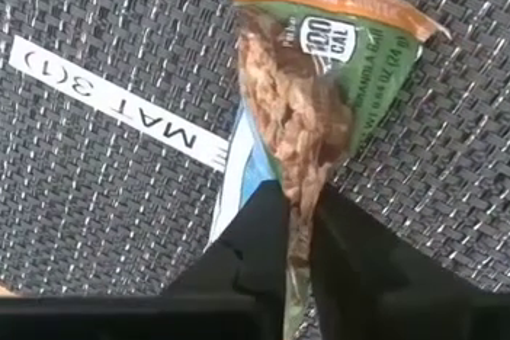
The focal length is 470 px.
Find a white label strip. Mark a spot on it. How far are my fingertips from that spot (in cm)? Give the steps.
Where the fingertips would meet: at (290, 197), depth ≈ 10.9 cm
White label strip: at (77, 83), depth ≈ 12.6 cm
Ahead = object depth - fingertip depth = 12.6 - 10.9 = 1.7 cm
Right of the fingertips ≈ -5.6 cm
Down from the fingertips ≈ -2.8 cm
Total distance = √(ahead² + right² + down²) = √(1.7² + (-5.6)² + (-2.8)²) = 6.5 cm
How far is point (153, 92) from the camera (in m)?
0.12
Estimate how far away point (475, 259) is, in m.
0.12
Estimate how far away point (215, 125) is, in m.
0.12
